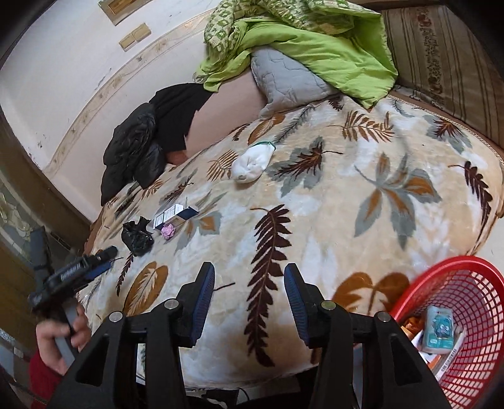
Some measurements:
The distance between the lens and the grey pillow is 48 centimeters.
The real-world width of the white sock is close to 6 centimeters.
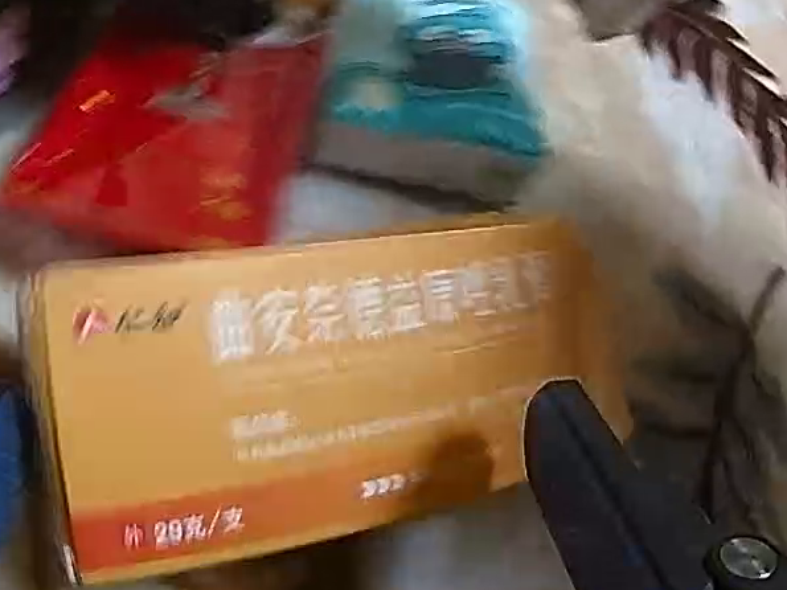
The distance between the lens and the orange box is 12 centimeters.
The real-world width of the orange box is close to 5 centimeters.
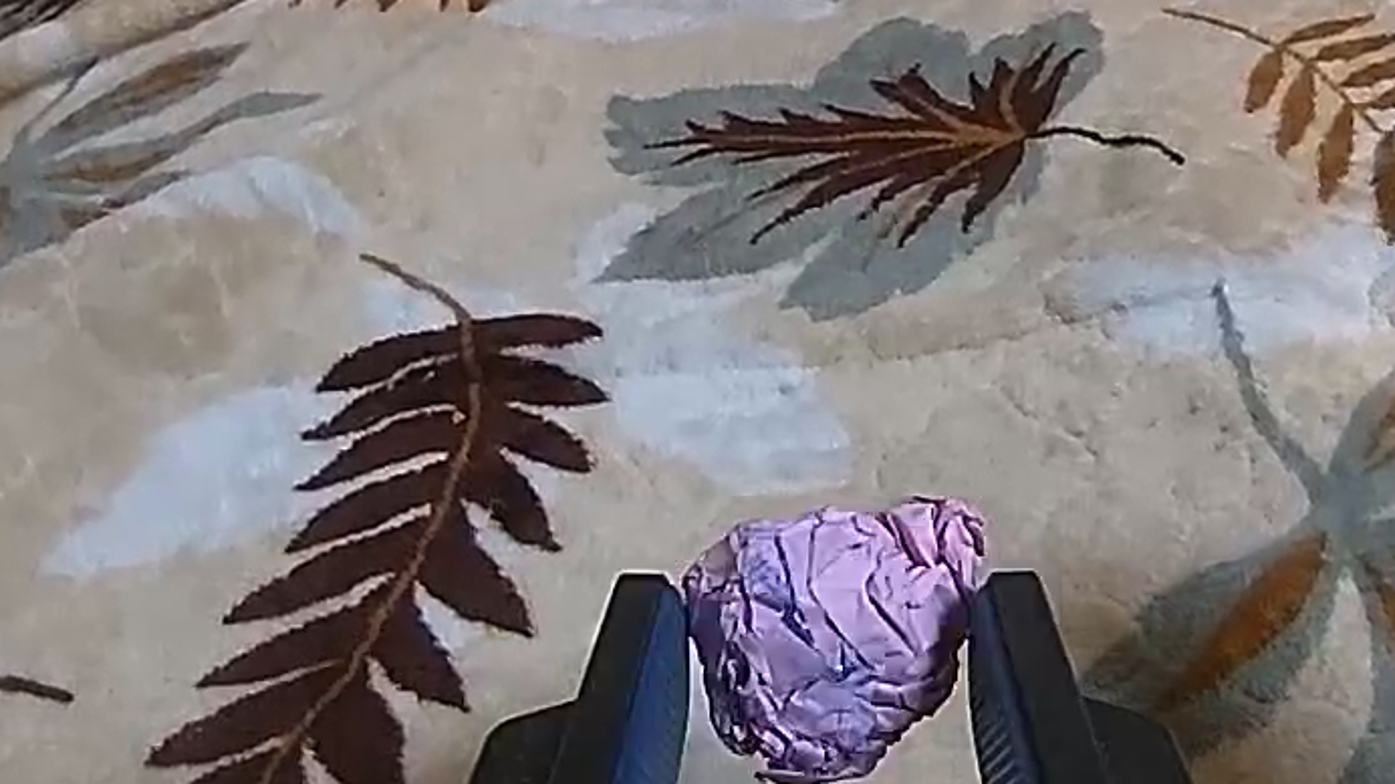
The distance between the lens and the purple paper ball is 11 centimeters.
